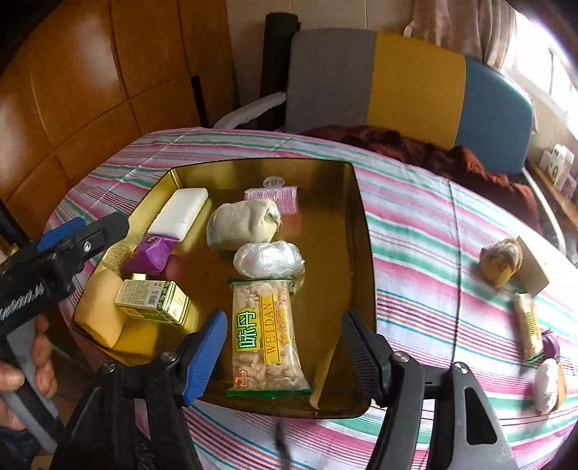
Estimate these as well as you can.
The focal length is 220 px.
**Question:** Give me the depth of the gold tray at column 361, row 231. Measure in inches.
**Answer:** Roughly 8.1 in

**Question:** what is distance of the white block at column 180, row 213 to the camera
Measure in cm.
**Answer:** Roughly 27.6 cm

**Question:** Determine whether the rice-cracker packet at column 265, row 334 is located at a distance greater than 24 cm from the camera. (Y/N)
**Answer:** N

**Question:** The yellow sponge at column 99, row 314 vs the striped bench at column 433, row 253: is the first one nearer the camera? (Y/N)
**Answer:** Y

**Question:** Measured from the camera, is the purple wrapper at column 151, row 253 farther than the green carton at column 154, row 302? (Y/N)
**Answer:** Y

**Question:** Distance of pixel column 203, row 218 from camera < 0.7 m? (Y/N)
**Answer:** Y

